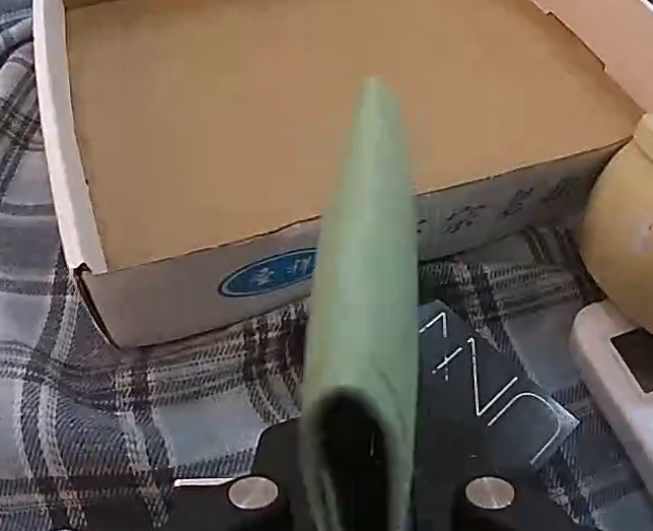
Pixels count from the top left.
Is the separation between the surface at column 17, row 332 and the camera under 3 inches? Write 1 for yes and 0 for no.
0
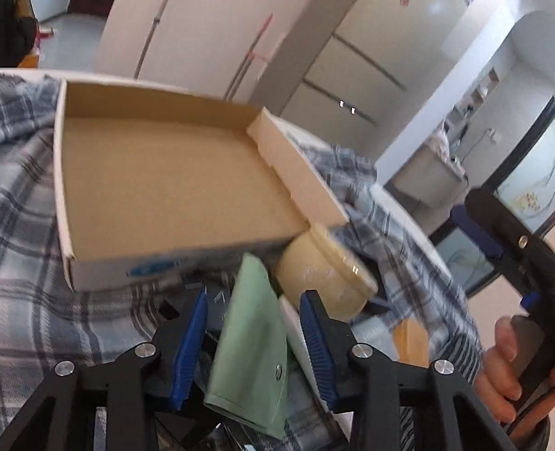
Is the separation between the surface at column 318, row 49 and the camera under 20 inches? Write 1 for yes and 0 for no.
0
